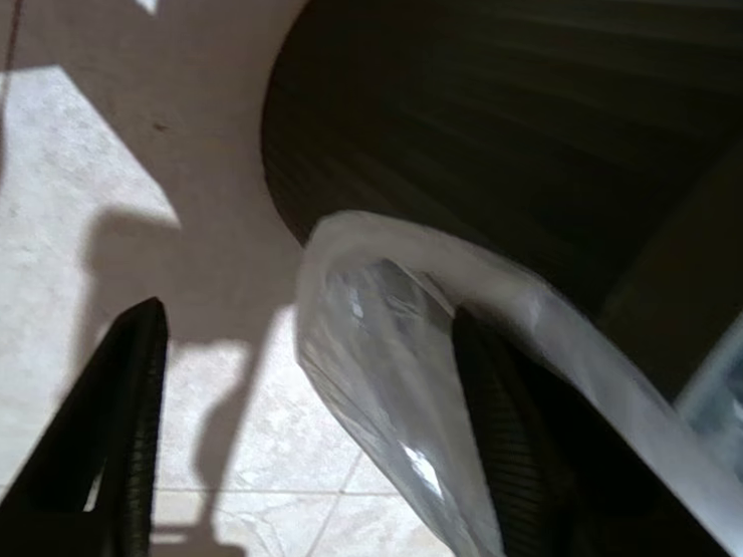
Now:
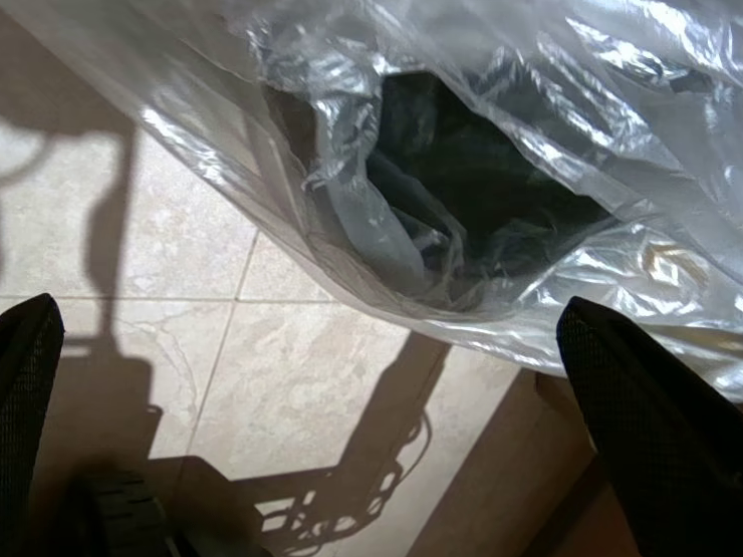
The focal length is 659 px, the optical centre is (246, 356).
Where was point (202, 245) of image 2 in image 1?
[314, 442]
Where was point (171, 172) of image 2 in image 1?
[294, 377]
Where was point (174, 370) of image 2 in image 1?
out of view
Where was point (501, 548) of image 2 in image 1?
out of view
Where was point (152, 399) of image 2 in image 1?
out of view
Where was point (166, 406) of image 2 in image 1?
out of view
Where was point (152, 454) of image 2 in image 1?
out of view
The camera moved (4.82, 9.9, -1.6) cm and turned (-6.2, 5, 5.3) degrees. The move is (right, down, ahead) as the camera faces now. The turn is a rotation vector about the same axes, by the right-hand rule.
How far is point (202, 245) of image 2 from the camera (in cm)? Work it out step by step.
Same point in image 1: (314, 442)
Lens distortion: small
Corrected for the turn = (314, 442) rotated by (6.2, -5, -5.3) degrees = (260, 366)
Parallax in y = 366 − 245 = 121 px
Pixels from centre = 366 − 356 = 10 px
Depth = (focal length × move down − pixels from centre × move ahead) / parallax = (659 × 9.9 − 10 × (-1.6)) / 121 = (6524.1 − (-16)) / 121 = 6540.1 / 121 = 54.1 cm
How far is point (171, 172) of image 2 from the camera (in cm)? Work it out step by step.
Same point in image 1: (294, 377)
Lens distortion: small
Corrected for the turn = (294, 377) rotated by (6.2, -5, -5.3) degrees = (235, 304)
Parallax in y = 304 − 172 = 132 px
Pixels from centre = 304 − 356 = -52 px
Depth = (focal length × move down − pixels from centre × move ahead) / parallax = (659 × 9.9 − (-52) × (-1.6)) / 132 = (6524.1 − 83.2) / 132 = 6440.9 / 132 = 48.8 cm
